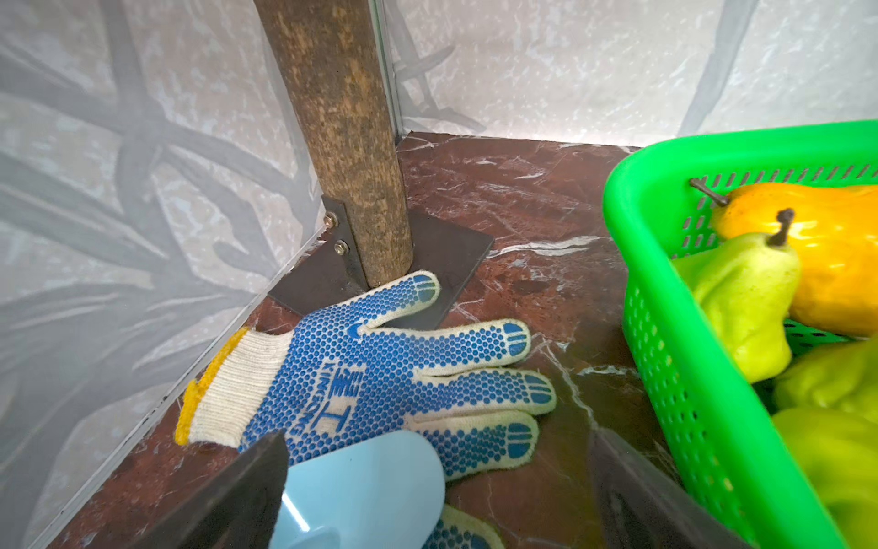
How much should the hand move in the plane perpendicular to the gripper's axis to point right at the spot seen at column 342, row 142?
left: 2.0 inches and up: 2.8 inches
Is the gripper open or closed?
The gripper is open.
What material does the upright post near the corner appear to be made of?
The upright post appears to be made of wood.
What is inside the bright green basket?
Yellow-green and orange-yellow items resembling fruit are inside the green basket.
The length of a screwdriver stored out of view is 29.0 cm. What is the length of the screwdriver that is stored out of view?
The screwdriver is 29.0 cm long.
